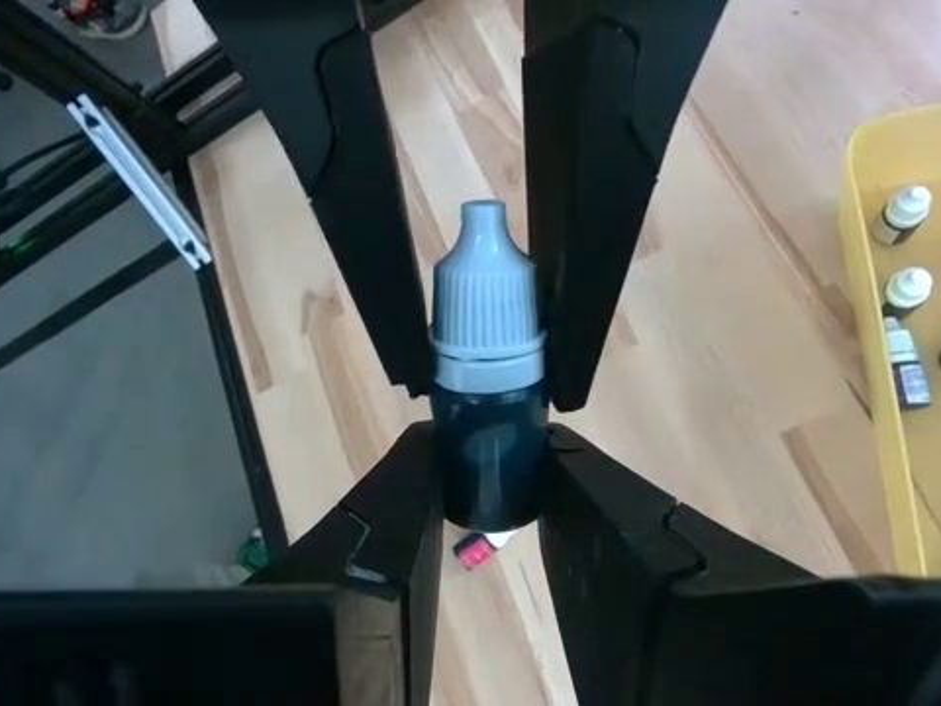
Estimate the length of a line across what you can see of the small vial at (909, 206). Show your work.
Physical size ≈ 3.4 cm
Edges: (881, 240), (926, 188)
Size in the image = sqrt((926 - 881)^2 + (240 - 188)^2) = 69 px
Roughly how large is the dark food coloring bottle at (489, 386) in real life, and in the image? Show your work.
Physical size ≈ 4.7 cm
Edges: (489, 201), (489, 530)
Size in the image = 530 - 201 = 329 px
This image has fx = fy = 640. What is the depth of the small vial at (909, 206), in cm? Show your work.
Depth = focal length * physical size / size in the image = 640 * 3.4 / 69 = 31.5 cm
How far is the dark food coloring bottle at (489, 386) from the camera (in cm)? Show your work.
Depth = focal length * physical size / size in the image = 640 * 4.7 / 329 = 9.1 cm
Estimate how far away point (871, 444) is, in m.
0.334
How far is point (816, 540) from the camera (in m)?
0.334
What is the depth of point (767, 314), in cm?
36.6
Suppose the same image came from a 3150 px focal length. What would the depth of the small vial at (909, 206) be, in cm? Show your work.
Depth = focal length * physical size / size in the image = 3150 * 3.4 / 69 = 155.2 cm
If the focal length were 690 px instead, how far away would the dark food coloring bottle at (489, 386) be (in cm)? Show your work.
Depth = focal length * physical size / size in the image = 690 * 4.7 / 329 = 9.9 cm
